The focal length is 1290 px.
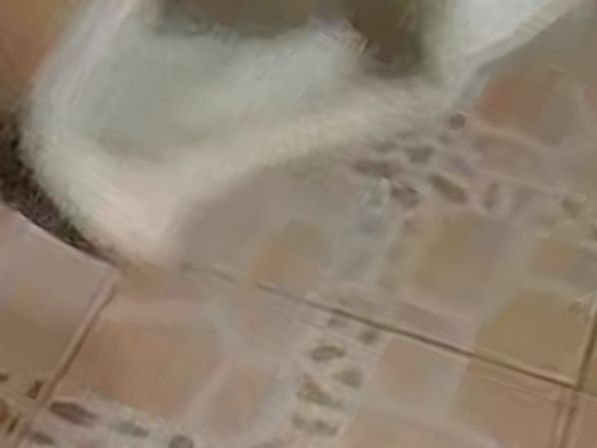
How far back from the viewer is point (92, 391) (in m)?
0.761

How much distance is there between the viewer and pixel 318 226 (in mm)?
853

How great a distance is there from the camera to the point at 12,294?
2.671 feet

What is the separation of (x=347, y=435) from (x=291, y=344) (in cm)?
7.4

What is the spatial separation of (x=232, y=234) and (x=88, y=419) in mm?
166

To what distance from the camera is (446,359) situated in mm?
796

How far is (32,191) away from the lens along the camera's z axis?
0.582ft

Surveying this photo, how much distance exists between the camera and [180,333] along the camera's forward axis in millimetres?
791

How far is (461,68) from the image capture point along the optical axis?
223 millimetres

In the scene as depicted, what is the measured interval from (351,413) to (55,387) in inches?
6.94

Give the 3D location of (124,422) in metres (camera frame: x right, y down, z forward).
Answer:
(-0.101, 0.115, 0.745)

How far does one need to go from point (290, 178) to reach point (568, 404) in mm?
236

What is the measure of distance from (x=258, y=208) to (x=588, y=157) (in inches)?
9.65

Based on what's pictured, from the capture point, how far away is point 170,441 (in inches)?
29.03

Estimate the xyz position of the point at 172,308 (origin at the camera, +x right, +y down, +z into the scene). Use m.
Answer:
(-0.078, 0.053, 0.802)

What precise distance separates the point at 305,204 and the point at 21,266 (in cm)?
18.8

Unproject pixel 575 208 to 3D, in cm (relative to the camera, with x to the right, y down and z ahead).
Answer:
(18.9, -1.1, 88.3)

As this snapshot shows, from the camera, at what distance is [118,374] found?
0.770 meters
